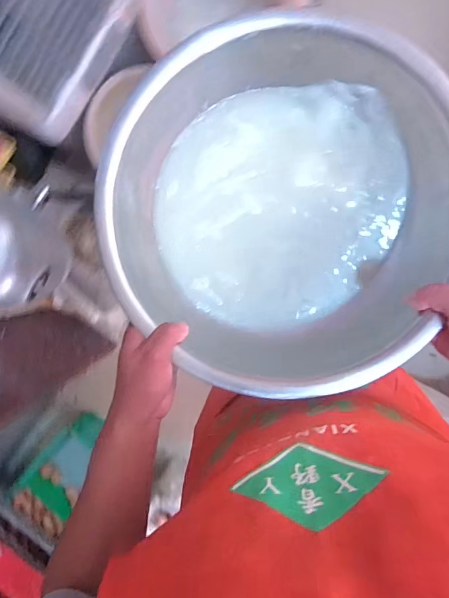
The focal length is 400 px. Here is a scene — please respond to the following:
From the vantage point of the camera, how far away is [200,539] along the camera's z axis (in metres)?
0.258

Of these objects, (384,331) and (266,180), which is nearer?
(384,331)

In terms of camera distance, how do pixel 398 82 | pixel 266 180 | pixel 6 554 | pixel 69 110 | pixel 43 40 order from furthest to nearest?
pixel 6 554
pixel 69 110
pixel 43 40
pixel 266 180
pixel 398 82

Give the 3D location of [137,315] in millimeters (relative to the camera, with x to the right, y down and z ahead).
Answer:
(-87, 17, 396)

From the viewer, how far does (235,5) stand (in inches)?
40.25

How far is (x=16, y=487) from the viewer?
1.373 meters

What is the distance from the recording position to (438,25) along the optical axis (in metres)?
1.282

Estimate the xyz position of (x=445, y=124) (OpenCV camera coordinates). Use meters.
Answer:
(0.207, -0.163, 0.397)

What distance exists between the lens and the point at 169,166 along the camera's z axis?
45.8 cm

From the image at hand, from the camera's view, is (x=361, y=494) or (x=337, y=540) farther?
(x=361, y=494)

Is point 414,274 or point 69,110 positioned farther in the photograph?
point 69,110

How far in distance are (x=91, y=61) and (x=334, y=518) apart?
1.055 m

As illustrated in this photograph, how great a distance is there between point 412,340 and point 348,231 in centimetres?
15.0

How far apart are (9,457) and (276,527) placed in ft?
4.615

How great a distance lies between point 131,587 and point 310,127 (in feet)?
1.486

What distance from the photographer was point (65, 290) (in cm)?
120.0

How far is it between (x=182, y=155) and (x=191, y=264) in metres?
0.123

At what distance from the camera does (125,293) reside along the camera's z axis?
39.8cm

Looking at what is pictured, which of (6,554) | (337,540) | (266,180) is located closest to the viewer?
(337,540)

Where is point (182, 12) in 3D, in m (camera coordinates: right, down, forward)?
(-0.106, -0.691, 1.005)

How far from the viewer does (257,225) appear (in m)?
0.486

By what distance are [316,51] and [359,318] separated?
274mm

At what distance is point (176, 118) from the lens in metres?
0.436
